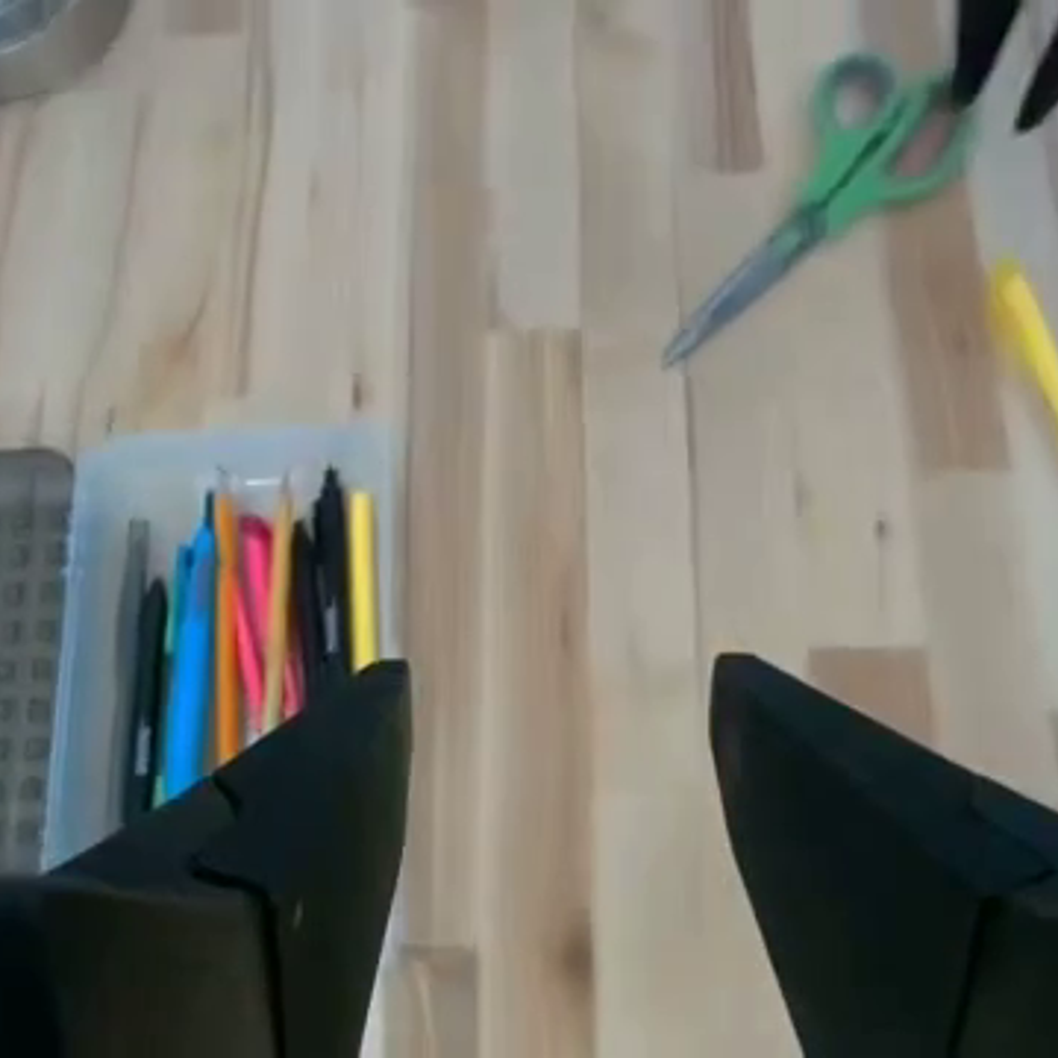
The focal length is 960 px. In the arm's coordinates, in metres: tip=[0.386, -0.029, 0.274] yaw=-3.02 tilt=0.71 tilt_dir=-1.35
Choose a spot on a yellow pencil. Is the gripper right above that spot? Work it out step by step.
Yellow pencil: at (365, 571)
Spot straight below the gripper: (571, 835)
Error right in the picture ≈ -0.081 m
Error up in the picture ≈ 0.105 m
Picture right, in the arm's axes = (cos(yaw), sin(yaw)) = (cos(-3.02), sin(-3.02)) = (-0.993, -0.121)
Picture up, in the arm's axes = (-sin(yaw), cos(yaw)) = (0.121, -0.993)
Move = error right * picture right + error up * picture up = -0.081 * (-0.993, -0.121) + 0.105 * (0.121, -0.993) = (0.093, -0.094) m
Target = tip + move = (0.386, -0.029) + (0.093, -0.094) = (0.479, -0.123) m
Distance to move = sqrt(0.093^2 + (-0.094)^2) = 0.132 m
Lined up (within 0.02 m)? 0.132 >= 0.02, so no
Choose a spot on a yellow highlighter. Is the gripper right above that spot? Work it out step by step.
Yellow highlighter: at (1012, 295)
Spot straight below the gripper: (571, 835)
Error right in the picture ≈ 0.198 m
Error up in the picture ≈ 0.220 m
Picture right, in the arm's axes = (cos(yaw), sin(yaw)) = (cos(-3.02), sin(-3.02)) = (-0.993, -0.121)
Picture up, in the arm's axes = (-sin(yaw), cos(yaw)) = (0.121, -0.993)
Move = error right * picture right + error up * picture up = 0.198 * (-0.993, -0.121) + 0.220 * (0.121, -0.993) = (-0.170, -0.242) m
Target = tip + move = (0.386, -0.029) + (-0.170, -0.242) = (0.216, -0.271) m
Distance to move = sqrt((-0.170)^2 + (-0.242)^2) = 0.296 m
Lined up (within 0.02 m)? 0.296 >= 0.02, so no
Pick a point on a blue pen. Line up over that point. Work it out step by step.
Blue pen: at (189, 703)
Spot straight below the gripper: (571, 835)
Error right in the picture ≈ -0.151 m
Error up in the picture ≈ 0.051 m
Picture right, in the arm's axes = (cos(yaw), sin(yaw)) = (cos(-3.02), sin(-3.02)) = (-0.993, -0.121)
Picture up, in the arm's axes = (-sin(yaw), cos(yaw)) = (0.121, -0.993)
Move = error right * picture right + error up * picture up = -0.151 * (-0.993, -0.121) + 0.051 * (0.121, -0.993) = (0.156, -0.032) m
Target = tip + move = (0.386, -0.029) + (0.156, -0.032) = (0.542, -0.061) m
Distance to move = sqrt(0.156^2 + (-0.032)^2) = 0.159 m
Lined up to begin with (within 0.02 m)? 0.159 >= 0.02, so no
